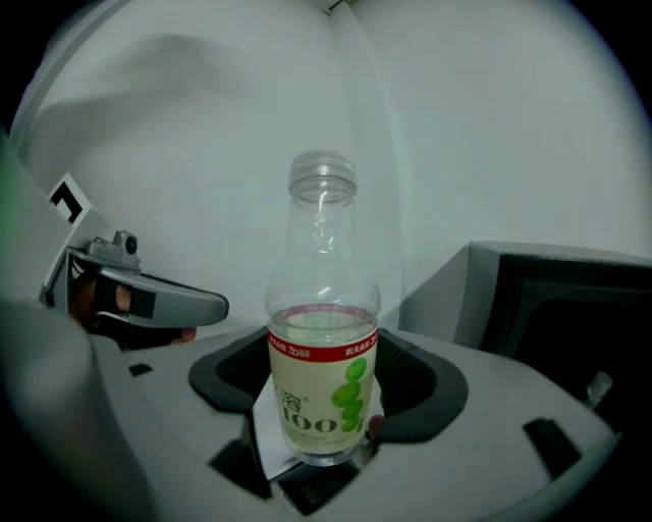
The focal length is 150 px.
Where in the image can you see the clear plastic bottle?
(321,337)

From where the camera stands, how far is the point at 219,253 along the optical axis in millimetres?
241

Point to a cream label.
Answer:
[317, 402]

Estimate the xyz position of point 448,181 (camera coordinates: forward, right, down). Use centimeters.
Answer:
(33.2, 33.7, -20.1)

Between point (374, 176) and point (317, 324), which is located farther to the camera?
point (374, 176)

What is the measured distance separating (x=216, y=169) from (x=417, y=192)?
19.78 inches

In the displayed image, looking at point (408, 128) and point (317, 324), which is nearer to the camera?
point (317, 324)

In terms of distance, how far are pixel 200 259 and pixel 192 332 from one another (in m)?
0.166

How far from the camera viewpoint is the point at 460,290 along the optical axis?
0.345 m

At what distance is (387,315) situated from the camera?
0.450m

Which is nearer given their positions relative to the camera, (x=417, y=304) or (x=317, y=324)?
(x=317, y=324)

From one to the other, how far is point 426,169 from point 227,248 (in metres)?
0.538

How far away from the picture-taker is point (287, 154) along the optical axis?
31.7 centimetres

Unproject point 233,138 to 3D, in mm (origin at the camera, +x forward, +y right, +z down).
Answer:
(232, -180, -230)

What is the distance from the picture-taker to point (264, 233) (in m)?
0.297

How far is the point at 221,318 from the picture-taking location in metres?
0.107

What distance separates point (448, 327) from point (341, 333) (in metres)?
0.520

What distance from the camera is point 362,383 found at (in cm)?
6.1

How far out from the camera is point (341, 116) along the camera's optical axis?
417 mm
